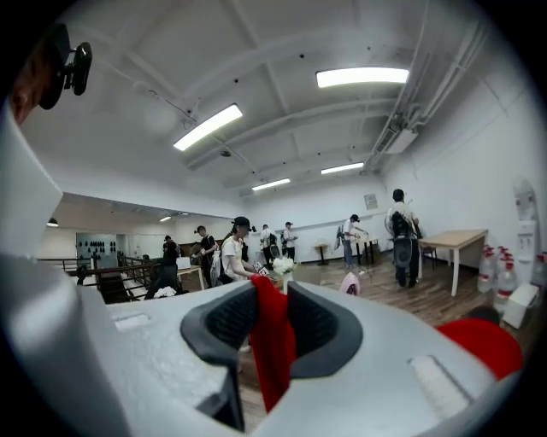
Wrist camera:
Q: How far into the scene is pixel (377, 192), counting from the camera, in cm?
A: 421.5cm
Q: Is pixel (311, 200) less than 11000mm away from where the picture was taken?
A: Yep
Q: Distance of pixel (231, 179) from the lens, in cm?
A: 462.6cm
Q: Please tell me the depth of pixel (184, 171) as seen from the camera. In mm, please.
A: 3010mm
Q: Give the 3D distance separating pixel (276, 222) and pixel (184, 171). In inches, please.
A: 149.6in
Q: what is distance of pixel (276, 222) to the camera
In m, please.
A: 5.402m
